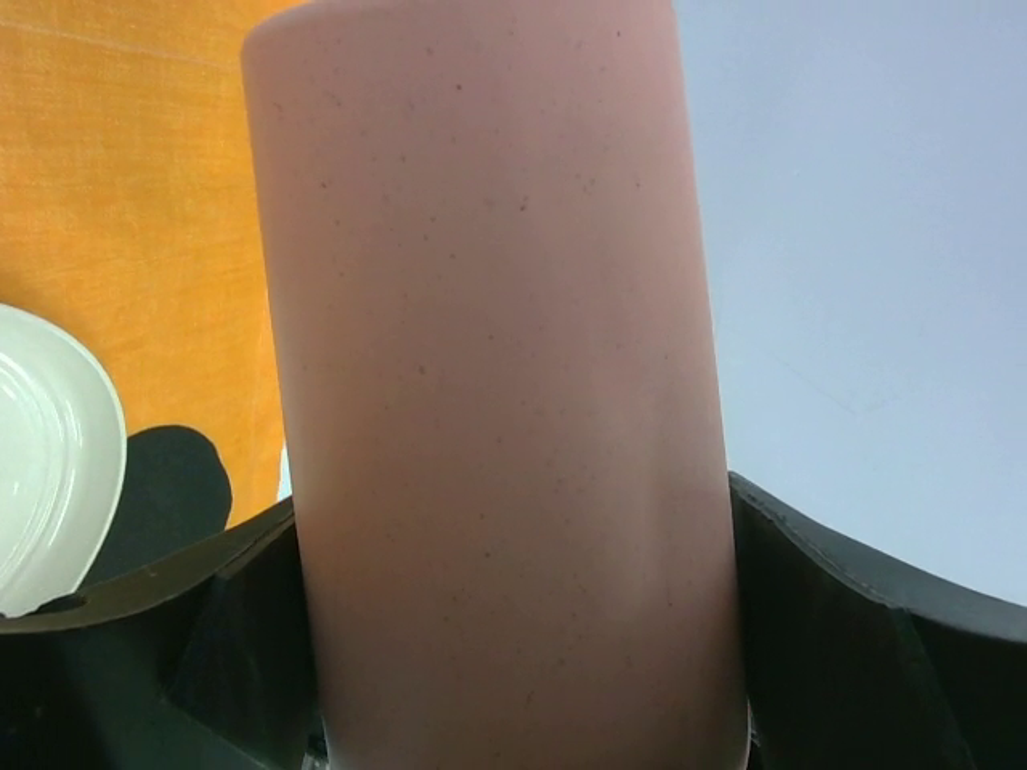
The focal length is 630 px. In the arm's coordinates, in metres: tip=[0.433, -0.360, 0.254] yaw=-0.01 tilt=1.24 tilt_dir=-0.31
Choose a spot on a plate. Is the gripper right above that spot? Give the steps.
Plate: at (61, 417)
Going straight down, the gripper lands: left of the image
Offset right in the image ~ -0.018 m (measured in the arm's xy plane; from this camera angle, the point appears right of the landing spot)
Offset up in the image ~ -0.107 m
Image right, in the arm's axes = (cos(yaw), sin(yaw)) = (cos(-0.01), sin(-0.01)) = (1.000, -0.010)
Image up, in the arm's axes = (-sin(yaw), cos(yaw)) = (0.010, 1.000)
Move = offset right * image right + offset up * image up = -0.018 * (1.000, -0.010) + (-0.107) * (0.010, 1.000) = (-0.019, -0.107) m
Target = tip + move = (0.433, -0.360) + (-0.019, -0.107) = (0.414, -0.467) m
Length of the move = sqrt((-0.019)**2 + (-0.107)**2) = 0.109 m
Lined up (within 0.02 m)? 0.109 >= 0.02, so no
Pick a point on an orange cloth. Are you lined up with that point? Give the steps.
Orange cloth: at (130, 239)
Going straight down, the gripper lands: left of the image
Offset right in the image ~ 0.065 m
Offset up in the image ~ -0.086 m
Image right, in the arm's axes = (cos(yaw), sin(yaw)) = (cos(-0.01), sin(-0.01)) = (1.000, -0.010)
Image up, in the arm's axes = (-sin(yaw), cos(yaw)) = (0.010, 1.000)
Move = offset right * image right + offset up * image up = 0.065 * (1.000, -0.010) + (-0.086) * (0.010, 1.000) = (0.064, -0.087) m
Target = tip + move = (0.433, -0.360) + (0.064, -0.087) = (0.497, -0.447) m
Length of the move = sqrt(0.064**2 + (-0.087)**2) = 0.108 m
Lined up (within 0.02 m)? 0.108 >= 0.02, so no
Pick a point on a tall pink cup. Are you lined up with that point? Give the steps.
Tall pink cup: at (478, 212)
Going straight down, the gripper lands: left of the image
Offset right in the image ~ 0.006 m
Offset up in the image ~ 0.083 m
Image right, in the arm's axes = (cos(yaw), sin(yaw)) = (cos(-0.01), sin(-0.01)) = (1.000, -0.010)
Image up, in the arm's axes = (-sin(yaw), cos(yaw)) = (0.010, 1.000)
Move = offset right * image right + offset up * image up = 0.006 * (1.000, -0.010) + 0.083 * (0.010, 1.000) = (0.007, 0.083) m
Target = tip + move = (0.433, -0.360) + (0.007, 0.083) = (0.440, -0.277) m
Length of the move = sqrt(0.007**2 + 0.083**2) = 0.083 m
Lined up (within 0.02 m)? 0.083 >= 0.02, so no
